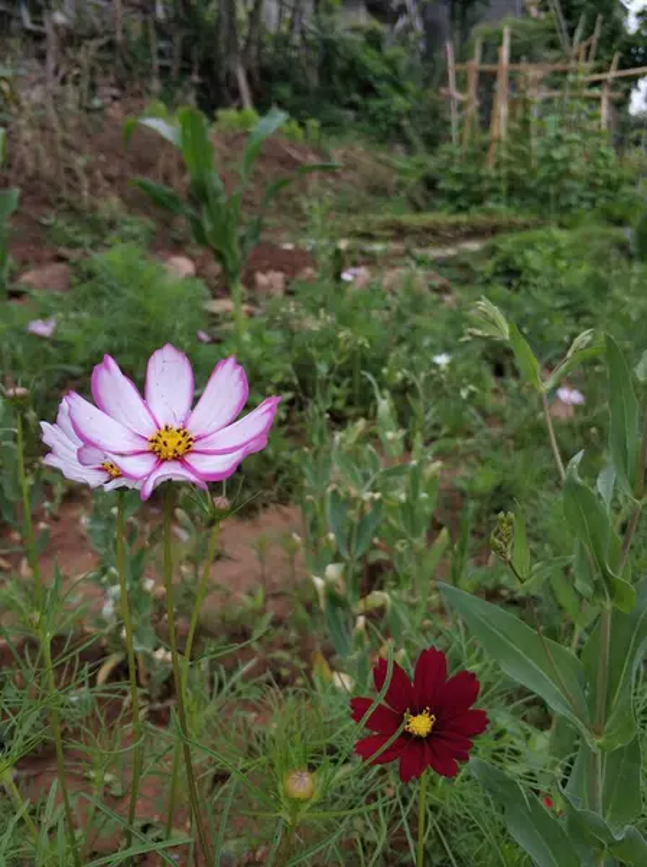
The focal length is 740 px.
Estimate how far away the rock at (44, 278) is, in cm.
137.7
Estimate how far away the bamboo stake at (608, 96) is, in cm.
346.3
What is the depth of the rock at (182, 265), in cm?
149.5
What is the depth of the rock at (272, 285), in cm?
143.2
